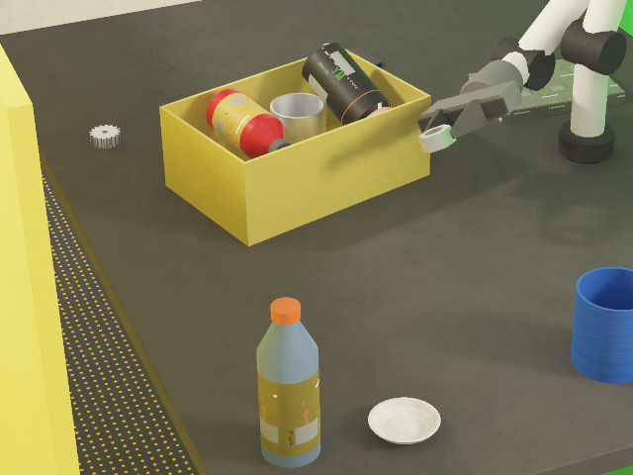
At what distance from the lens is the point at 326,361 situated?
1.82 m

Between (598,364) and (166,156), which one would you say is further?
(166,156)

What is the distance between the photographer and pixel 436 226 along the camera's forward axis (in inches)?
81.42

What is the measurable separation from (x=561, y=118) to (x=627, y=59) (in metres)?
0.23

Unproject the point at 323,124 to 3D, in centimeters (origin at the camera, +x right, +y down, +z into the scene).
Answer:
(1.0, -15.3, 215.5)

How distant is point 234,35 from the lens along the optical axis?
258.9 cm

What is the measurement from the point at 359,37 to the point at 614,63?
1.815 ft

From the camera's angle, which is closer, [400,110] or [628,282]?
[628,282]

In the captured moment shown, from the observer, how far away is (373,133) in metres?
2.08

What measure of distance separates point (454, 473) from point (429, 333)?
0.823ft

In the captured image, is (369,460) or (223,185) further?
(223,185)

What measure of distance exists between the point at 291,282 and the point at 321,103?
1.041 feet

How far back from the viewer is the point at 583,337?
5.795 ft

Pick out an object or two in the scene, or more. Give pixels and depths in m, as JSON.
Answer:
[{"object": "bottle", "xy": [245, 124], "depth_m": 2.063}, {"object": "bowl", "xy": [404, 421], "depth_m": 1.718}]

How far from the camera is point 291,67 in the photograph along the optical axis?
2215mm

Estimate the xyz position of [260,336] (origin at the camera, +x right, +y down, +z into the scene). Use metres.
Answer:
(-0.065, 0.116, 1.865)

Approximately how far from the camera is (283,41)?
2.57 metres

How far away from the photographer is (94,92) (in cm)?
242.2
